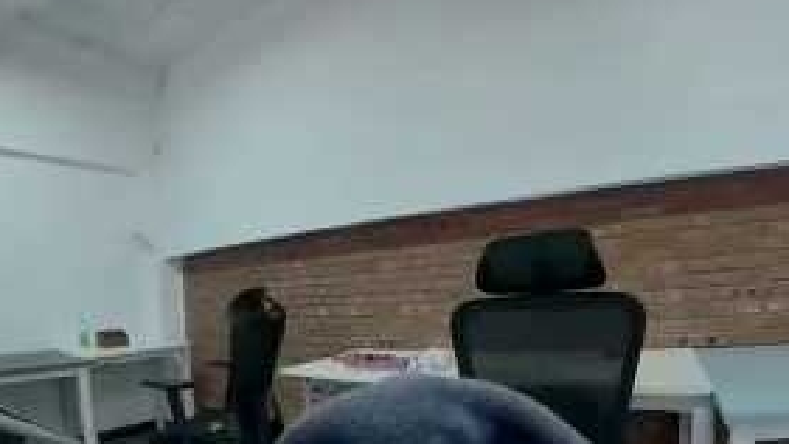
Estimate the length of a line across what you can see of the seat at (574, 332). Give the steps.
Real size ≈ 48.6 cm
Opposite edges: (475, 275), (635, 368)
Size in pixels = √((635 − 475)² + (368 − 275)²) = 185 px
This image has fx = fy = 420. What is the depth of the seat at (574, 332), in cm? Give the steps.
Distance from the camera = focal length × real size ÷ size in pixels = 420 × 48.6 ÷ 185 = 110.3 cm
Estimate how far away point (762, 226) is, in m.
1.316
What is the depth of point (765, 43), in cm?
117.8
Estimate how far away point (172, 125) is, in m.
3.191
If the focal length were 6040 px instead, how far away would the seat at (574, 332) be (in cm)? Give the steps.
Distance from the camera = focal length × real size ÷ size in pixels = 6040 × 48.6 ÷ 185 = 1586.7 cm
